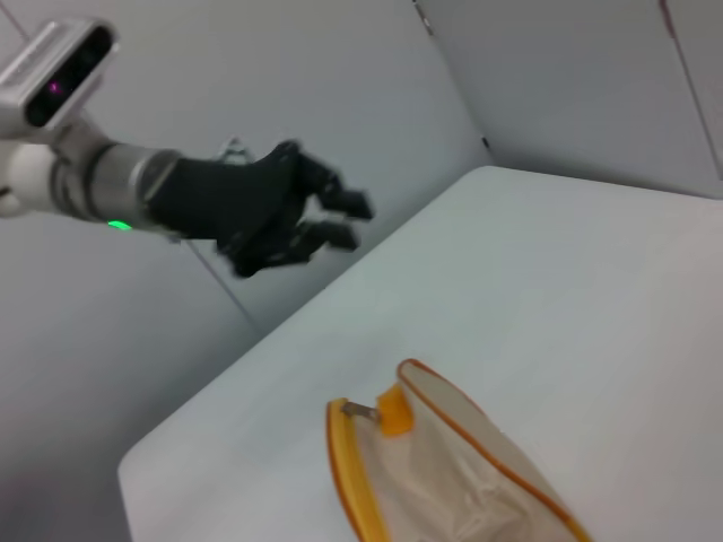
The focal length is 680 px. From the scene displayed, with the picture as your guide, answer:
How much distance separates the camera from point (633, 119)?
25.34 inches

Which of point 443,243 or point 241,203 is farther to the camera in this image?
point 443,243

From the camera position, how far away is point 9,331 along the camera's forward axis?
75.2cm

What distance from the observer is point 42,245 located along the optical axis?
2.457 ft

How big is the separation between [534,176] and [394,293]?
22.3 cm

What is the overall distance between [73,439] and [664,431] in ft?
2.130

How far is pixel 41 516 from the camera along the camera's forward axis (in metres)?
0.808

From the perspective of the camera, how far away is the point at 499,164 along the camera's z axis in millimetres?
942

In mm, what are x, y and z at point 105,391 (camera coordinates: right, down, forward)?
(-308, 139, 808)

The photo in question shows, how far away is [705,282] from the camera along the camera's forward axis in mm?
535

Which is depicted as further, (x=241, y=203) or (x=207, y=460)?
(x=207, y=460)

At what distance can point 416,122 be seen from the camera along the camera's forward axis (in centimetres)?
89.8

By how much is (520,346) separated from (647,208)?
19.2cm

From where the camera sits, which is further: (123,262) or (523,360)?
(123,262)

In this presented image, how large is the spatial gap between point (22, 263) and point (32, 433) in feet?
0.643

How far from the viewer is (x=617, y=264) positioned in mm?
606

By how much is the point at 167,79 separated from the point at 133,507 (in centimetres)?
45.9

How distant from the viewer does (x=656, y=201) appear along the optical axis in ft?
2.133

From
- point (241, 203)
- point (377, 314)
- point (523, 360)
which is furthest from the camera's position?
point (377, 314)

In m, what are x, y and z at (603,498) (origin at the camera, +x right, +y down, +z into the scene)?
(0.147, 0.142, 0.434)

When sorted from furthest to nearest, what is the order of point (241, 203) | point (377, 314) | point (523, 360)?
point (377, 314), point (523, 360), point (241, 203)

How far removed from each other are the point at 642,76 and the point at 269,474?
0.484m

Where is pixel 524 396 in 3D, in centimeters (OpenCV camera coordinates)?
(12.2, 9.8, 53.7)
